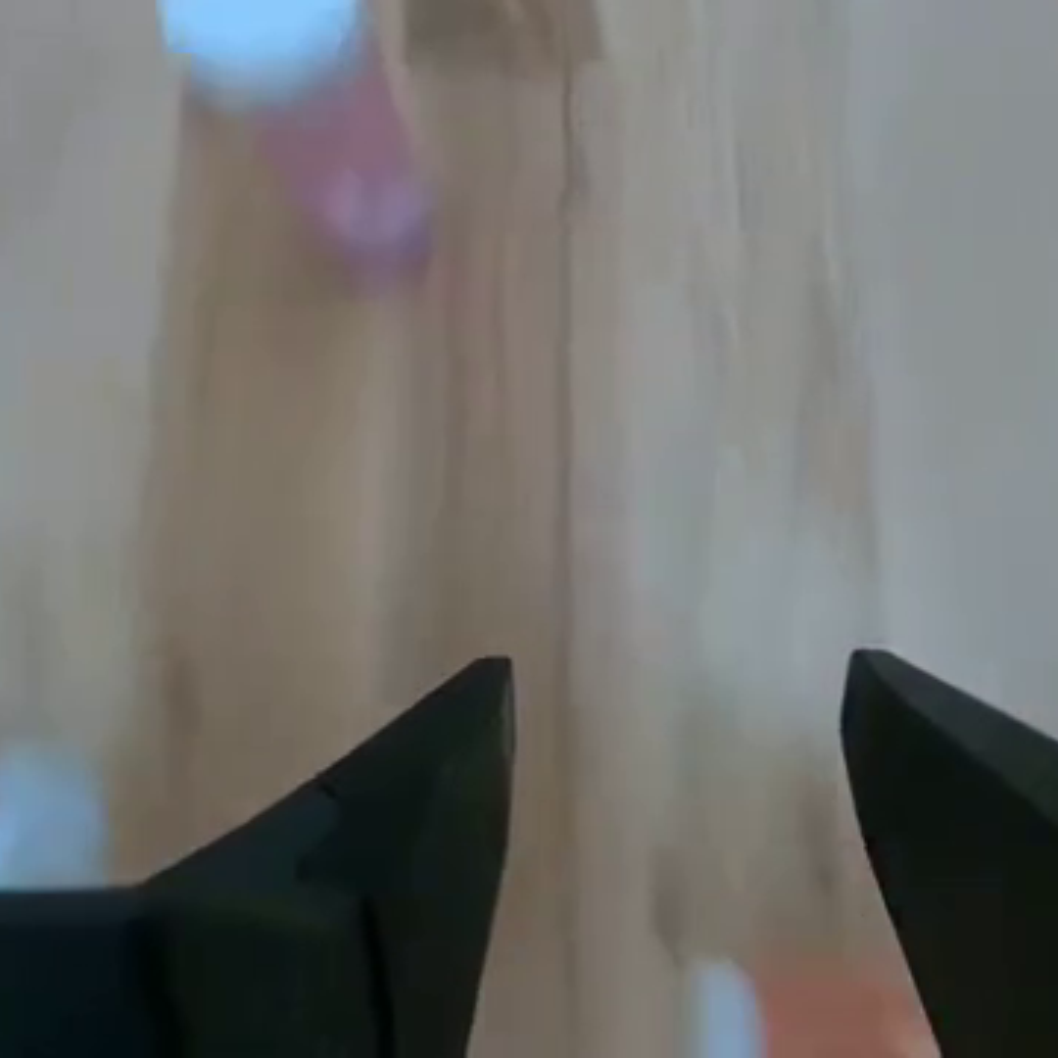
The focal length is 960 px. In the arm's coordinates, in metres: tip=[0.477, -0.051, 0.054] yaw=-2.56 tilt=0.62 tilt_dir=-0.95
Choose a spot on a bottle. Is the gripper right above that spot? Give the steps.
Bottle: at (280, 57)
Spot straight below the gripper: (660, 726)
Gap right in the picture ≈ -0.048 m
Gap up in the picture ≈ 0.077 m
Picture right, in the arm's axes = (cos(yaw), sin(yaw)) = (cos(-2.56), sin(-2.56)) = (-0.836, -0.549)
Picture up, in the arm's axes = (-sin(yaw), cos(yaw)) = (0.549, -0.836)
Move = gap right × picture right + gap up × picture up = -0.048 × (-0.836, -0.549) + 0.077 × (0.549, -0.836) = (0.082, -0.038) m
Target = tip + move = (0.477, -0.051) + (0.082, -0.038) = (0.559, -0.089) m
Distance to move = √(0.082² + (-0.038)²) = 0.090 m
Lined up (within 0.02 m)? 0.090 ≥ 0.02, so no
